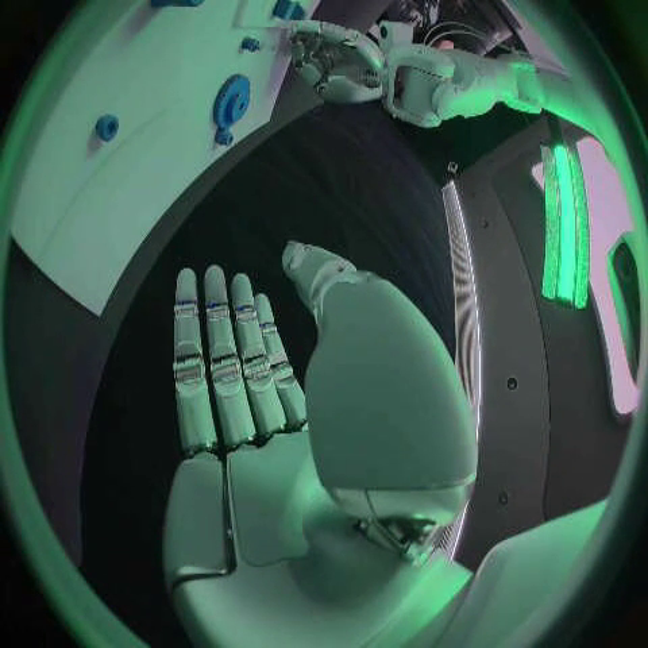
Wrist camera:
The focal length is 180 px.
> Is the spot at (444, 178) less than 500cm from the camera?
Yep
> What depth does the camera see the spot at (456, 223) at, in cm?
186.9cm
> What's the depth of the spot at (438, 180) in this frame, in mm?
2096mm
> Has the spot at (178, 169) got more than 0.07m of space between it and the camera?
Yep
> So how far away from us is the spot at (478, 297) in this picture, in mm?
1485mm
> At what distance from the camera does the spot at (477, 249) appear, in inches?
61.6in
